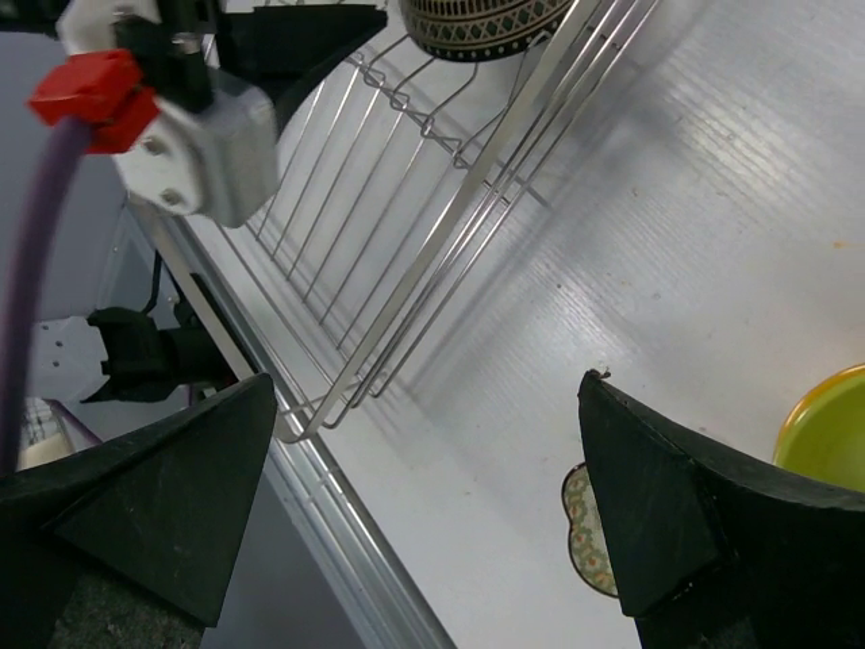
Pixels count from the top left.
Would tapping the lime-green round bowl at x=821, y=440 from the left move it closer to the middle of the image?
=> no
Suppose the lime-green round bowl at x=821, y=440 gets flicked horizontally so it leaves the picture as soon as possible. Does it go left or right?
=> right
